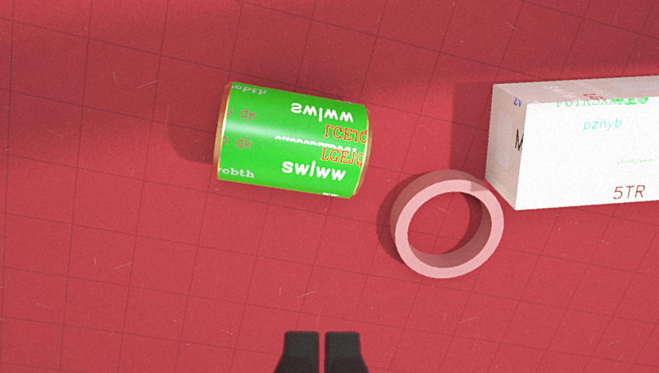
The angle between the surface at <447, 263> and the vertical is 0°.
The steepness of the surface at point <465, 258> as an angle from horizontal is 89°.
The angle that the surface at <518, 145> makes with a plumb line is 1°.
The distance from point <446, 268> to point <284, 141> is 20.7 cm.
